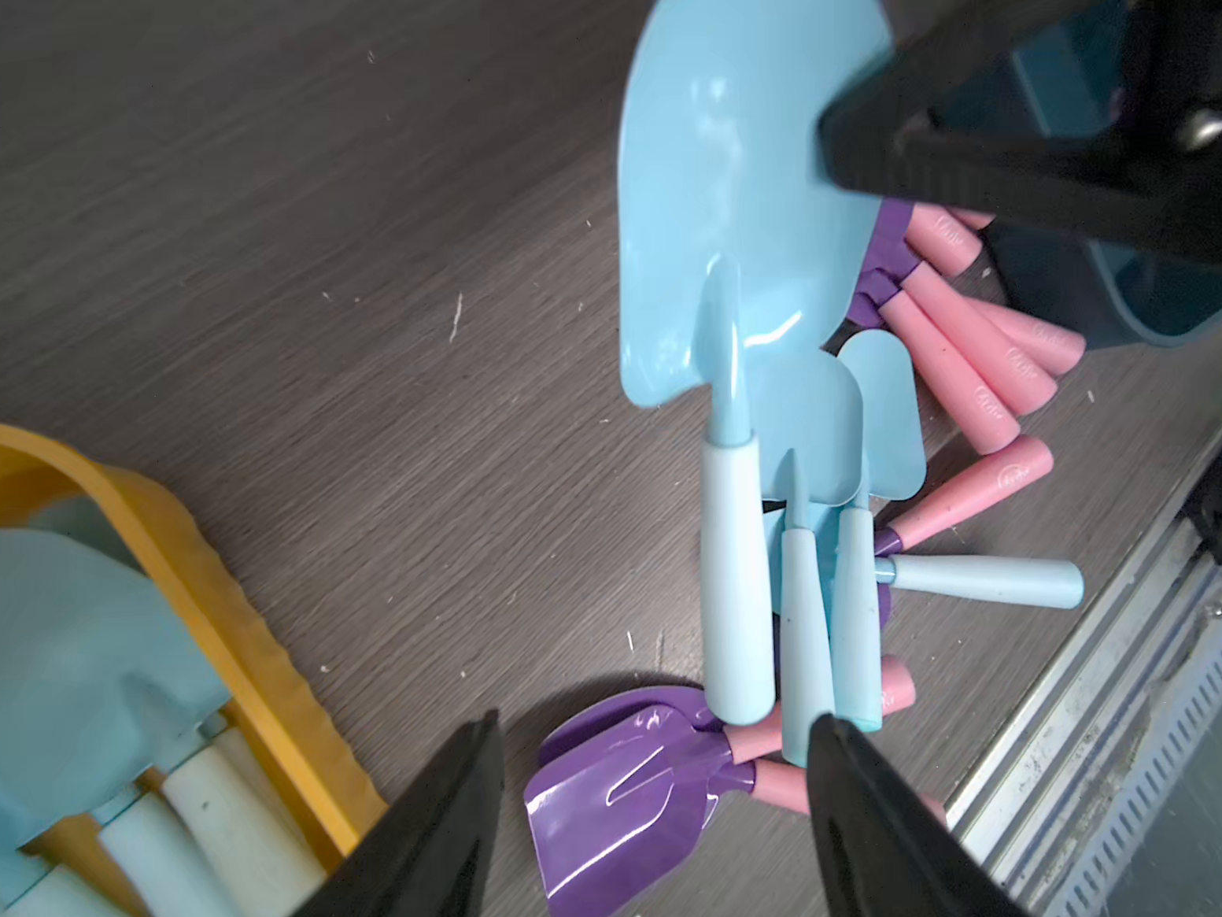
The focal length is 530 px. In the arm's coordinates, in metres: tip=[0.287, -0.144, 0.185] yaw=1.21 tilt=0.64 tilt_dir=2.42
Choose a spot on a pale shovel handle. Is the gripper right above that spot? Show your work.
Pale shovel handle: pixel (161, 860)
Going straight down, the gripper lands at: (555, 608)
Offset right in the picture: about -0.142 m
Offset up in the picture: about -0.075 m
Picture right, in the arm's axes = (cos(yaw), sin(yaw)) = (cos(1.21), sin(1.21)) = (0.353, 0.936)
Picture up, in the arm's axes = (-sin(yaw), cos(yaw)) = (-0.936, 0.353)
Move = offset right * picture right + offset up * picture up = -0.142 * (0.353, 0.936) + (-0.075) * (-0.936, 0.353) = (0.020, -0.159) m
New position = tip + move = (0.287, -0.144) + (0.020, -0.159) = (0.307, -0.303) m
Length of the move = sqrt(0.020^2 + (-0.159)^2) = 0.160 m
Lined up (within 0.02 m)? 0.160 >= 0.02, so no
